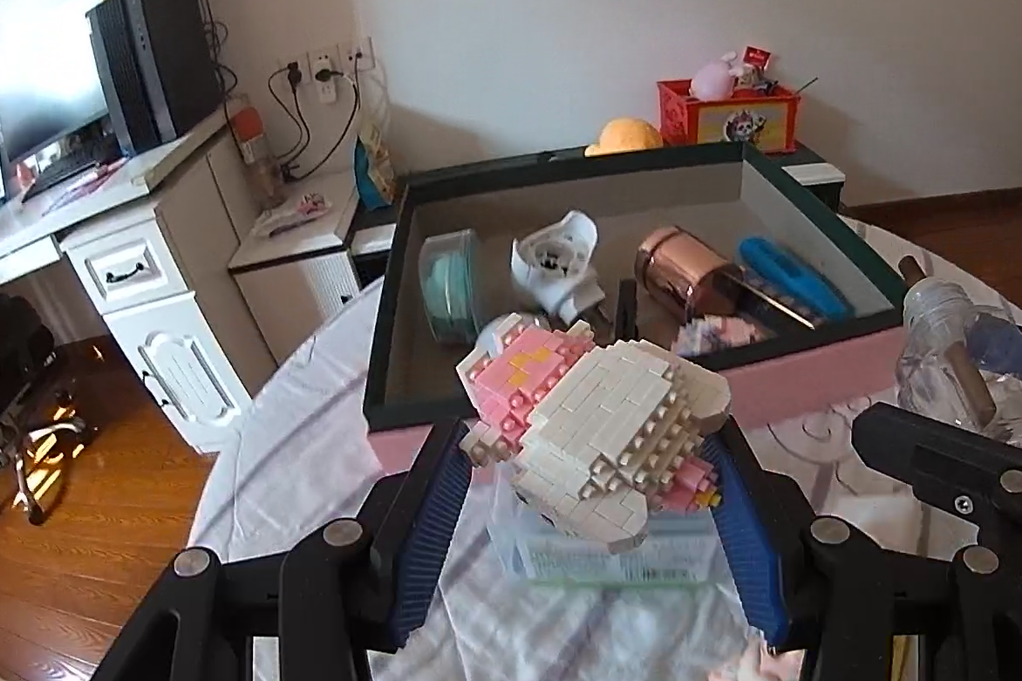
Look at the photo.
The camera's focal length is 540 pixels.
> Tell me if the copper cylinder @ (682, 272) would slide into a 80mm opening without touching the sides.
Yes
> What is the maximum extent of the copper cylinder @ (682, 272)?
About 69mm
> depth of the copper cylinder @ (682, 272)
About 307mm
